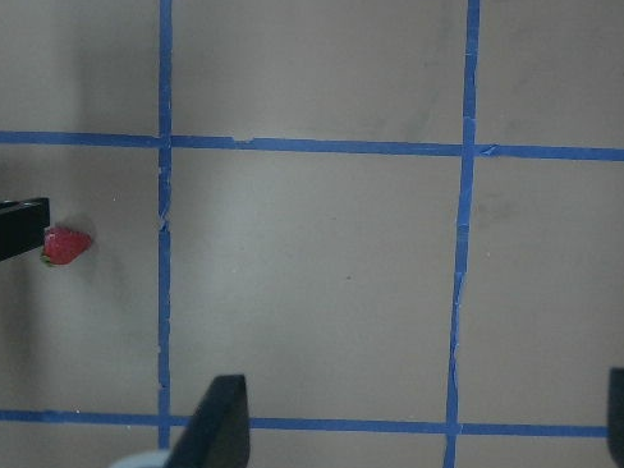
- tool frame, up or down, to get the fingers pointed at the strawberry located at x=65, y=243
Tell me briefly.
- Move down.
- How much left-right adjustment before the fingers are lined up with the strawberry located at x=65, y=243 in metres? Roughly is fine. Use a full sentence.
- The side offset from the fingertips to the strawberry located at x=65, y=243 works out to 0.26 m left.
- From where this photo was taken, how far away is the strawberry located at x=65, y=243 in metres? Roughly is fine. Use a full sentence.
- The estimated depth of the strawberry located at x=65, y=243 from the camera is 0.46 m.
